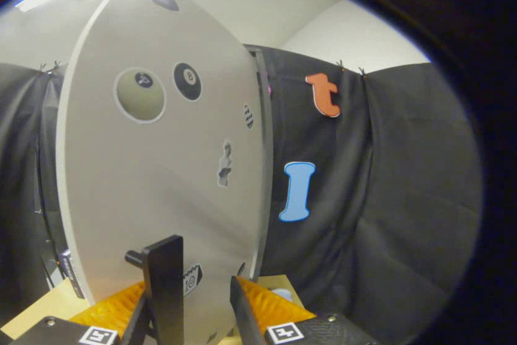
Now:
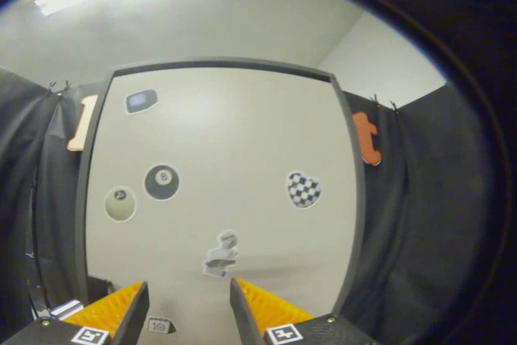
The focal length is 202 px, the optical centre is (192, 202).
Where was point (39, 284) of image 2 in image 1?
[48, 238]
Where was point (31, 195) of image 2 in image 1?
[35, 160]
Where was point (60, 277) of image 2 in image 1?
hidden
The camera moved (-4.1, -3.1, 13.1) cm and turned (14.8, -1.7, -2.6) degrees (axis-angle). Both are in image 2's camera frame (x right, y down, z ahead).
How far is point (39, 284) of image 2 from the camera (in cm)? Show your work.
Match in image 1: (48, 238)
Lens distortion: too large to triangulate
Depth by eye: about 57.0 cm
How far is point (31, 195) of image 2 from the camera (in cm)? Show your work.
Match in image 1: (35, 160)
Lens distortion: too large to triangulate
Depth by eye: about 59.7 cm
